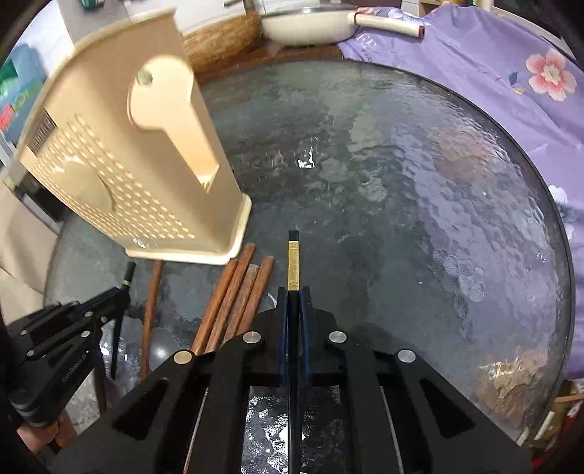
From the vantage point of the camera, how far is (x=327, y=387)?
10.3cm

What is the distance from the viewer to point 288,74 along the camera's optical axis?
34.1 cm

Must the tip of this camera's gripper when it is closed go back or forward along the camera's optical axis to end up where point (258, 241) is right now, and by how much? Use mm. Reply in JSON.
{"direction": "forward", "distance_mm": 31}

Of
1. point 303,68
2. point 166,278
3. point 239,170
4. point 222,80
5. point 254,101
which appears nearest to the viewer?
point 166,278

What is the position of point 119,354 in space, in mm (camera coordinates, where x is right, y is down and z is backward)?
(-147, 102, -129)

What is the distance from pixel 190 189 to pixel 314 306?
0.10 metres

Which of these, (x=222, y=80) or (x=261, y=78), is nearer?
(x=261, y=78)

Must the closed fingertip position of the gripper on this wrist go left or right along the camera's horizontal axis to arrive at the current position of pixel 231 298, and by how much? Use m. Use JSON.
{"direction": "left", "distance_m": 0.039}

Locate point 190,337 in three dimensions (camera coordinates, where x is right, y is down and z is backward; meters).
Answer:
(-0.069, 0.070, -0.131)

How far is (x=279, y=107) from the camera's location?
26.5cm

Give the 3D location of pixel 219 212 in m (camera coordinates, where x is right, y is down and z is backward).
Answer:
(-0.045, -0.015, -0.135)

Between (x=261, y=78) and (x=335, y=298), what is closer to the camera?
(x=335, y=298)

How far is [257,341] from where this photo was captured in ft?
0.25

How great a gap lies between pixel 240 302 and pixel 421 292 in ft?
0.37

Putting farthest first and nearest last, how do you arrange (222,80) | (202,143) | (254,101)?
(222,80), (254,101), (202,143)

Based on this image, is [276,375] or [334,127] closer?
[276,375]

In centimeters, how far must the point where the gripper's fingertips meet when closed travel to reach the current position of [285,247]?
3.8

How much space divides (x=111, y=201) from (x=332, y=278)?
137mm

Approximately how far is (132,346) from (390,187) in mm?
247

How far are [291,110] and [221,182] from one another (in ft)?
0.58

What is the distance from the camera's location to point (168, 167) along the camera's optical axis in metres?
0.09

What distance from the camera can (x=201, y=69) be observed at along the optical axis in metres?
0.48

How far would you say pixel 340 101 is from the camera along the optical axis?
25.0cm

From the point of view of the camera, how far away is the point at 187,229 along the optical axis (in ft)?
0.38

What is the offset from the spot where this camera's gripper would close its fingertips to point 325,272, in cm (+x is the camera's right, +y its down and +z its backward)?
(2.0, -1.3, -1.0)

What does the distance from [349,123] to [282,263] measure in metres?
0.17

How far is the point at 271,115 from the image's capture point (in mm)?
257
